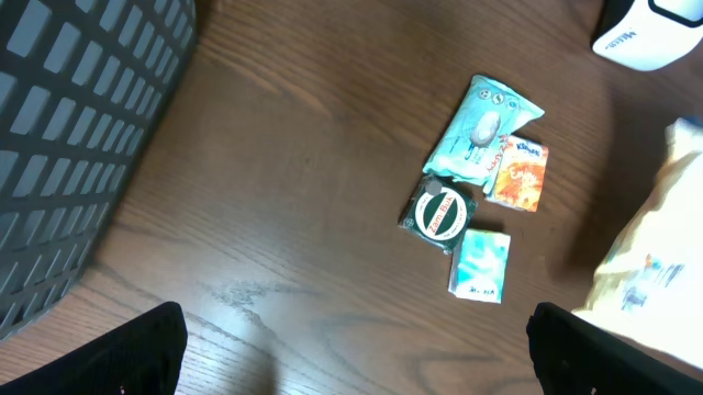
Query: Which one is closer to the lens, the point at (470, 17) or the point at (107, 59), in this image? Reply in plain English.
Result: Going with the point at (107, 59).
Query: Given 800 millimeters, is the point at (303, 258) nearer the camera than that?
Result: Yep
Query: In this image, which is closer: the point at (242, 44) or the point at (55, 369)? Reply in plain English.
Result: That's the point at (55, 369).
Query: quick check: the point at (278, 138) or the point at (24, 20) closer to cam? Reply in plain English.
Result: the point at (24, 20)
Query: Distance of the point at (242, 44) relative to the point at (107, 59)? [millimetres] No need to be exact. Reply in plain English.
Result: About 178 millimeters apart.
Query: The point at (24, 20) and the point at (470, 17): distance? [millimetres] No need to be exact. Reply in plain English.
Result: About 401 millimeters, straight-line.
